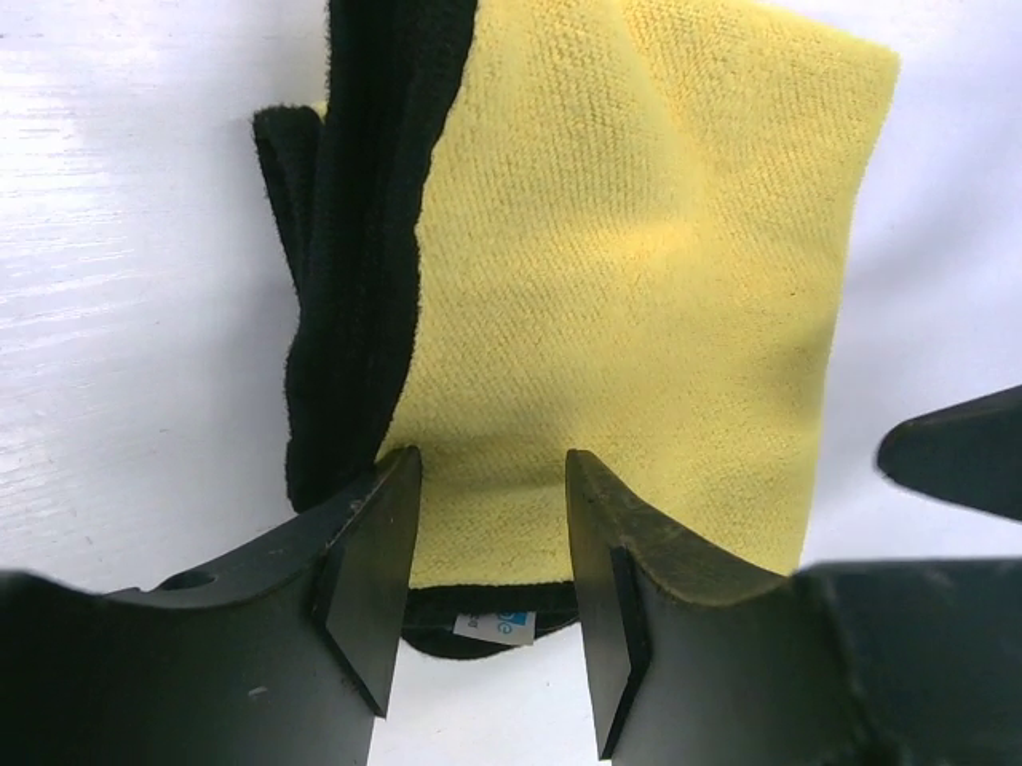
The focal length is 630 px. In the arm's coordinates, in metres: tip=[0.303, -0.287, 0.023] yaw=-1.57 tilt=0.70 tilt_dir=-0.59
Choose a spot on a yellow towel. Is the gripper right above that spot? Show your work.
Yellow towel: pixel (644, 179)
Going straight down, the gripper lands at: (488, 457)
Offset right in the image ≈ 0.036 m
Offset up in the image ≈ 0.064 m
Image right, in the arm's axes = (cos(yaw), sin(yaw)) = (cos(-1.57), sin(-1.57)) = (0.001, -1.000)
Image up, in the arm's axes = (-sin(yaw), cos(yaw)) = (1.000, 0.001)
Move = offset right · image right + offset up · image up = 0.036 · (0.001, -1.000) + 0.064 · (1.000, 0.001) = (0.064, -0.036) m
New position = tip + move = (0.303, -0.287) + (0.064, -0.036) = (0.367, -0.323) m
Distance to move = √(0.064² + (-0.036)²) = 0.073 m
Lined up (within 0.02 m)? 0.073 ≥ 0.02, so no
